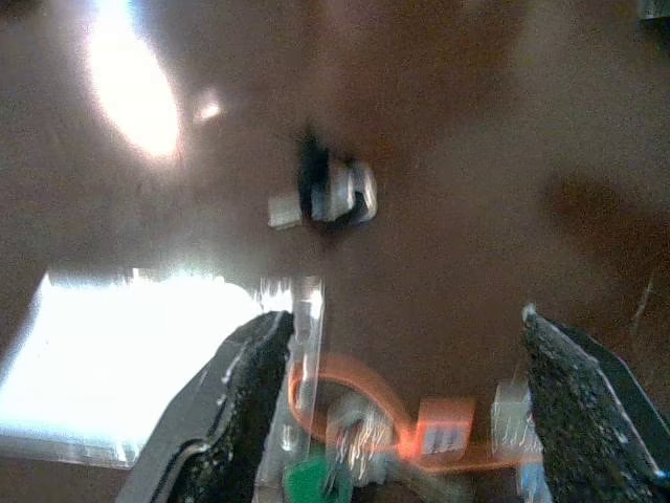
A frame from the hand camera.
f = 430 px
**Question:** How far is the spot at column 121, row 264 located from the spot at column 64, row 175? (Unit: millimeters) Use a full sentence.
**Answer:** The spot at column 121, row 264 and the spot at column 64, row 175 sit about 59 mm from each other.

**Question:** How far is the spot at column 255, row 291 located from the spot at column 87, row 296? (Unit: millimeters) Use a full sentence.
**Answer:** The spot at column 255, row 291 and the spot at column 87, row 296 sit about 64 mm from each other.

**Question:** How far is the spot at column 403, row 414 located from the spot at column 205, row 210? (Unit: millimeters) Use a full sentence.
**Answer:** The spot at column 403, row 414 and the spot at column 205, row 210 sit about 111 mm from each other.

